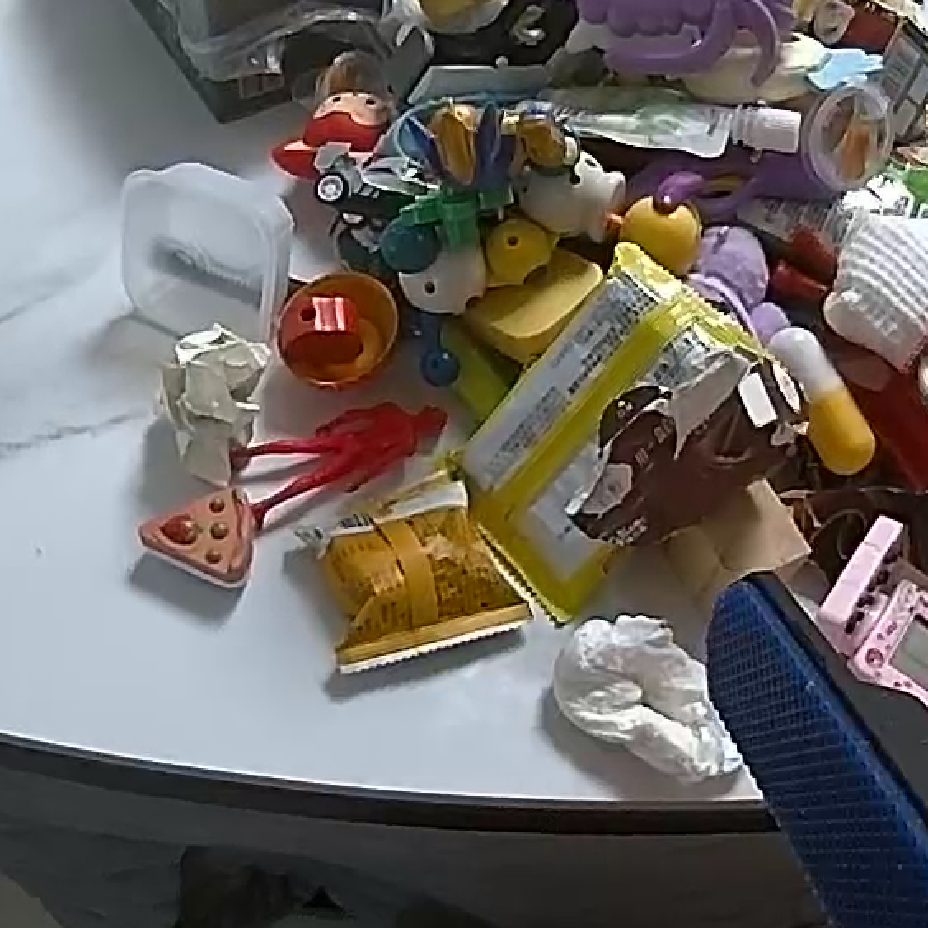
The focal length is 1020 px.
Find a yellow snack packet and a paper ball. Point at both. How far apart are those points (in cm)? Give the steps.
Yellow snack packet: at (417, 577), depth: about 33.1 cm
Paper ball: at (215, 396), depth: about 35.8 cm
Difference in the image plane: about 9.2 cm
Depth difference = 35.8 - 33.1 = 2.7 cm
Total distance = sqrt(difference in the image plane^2 + depth difference^2) = sqrt(9.2^2 + 2.7^2) = 9.6 cm
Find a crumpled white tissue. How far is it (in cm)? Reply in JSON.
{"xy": [640, 701], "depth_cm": 31.2}
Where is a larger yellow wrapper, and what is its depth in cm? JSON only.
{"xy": [590, 393], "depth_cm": 34.0}
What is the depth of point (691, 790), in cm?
29.9
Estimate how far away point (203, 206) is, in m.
0.40
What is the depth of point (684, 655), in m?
0.31
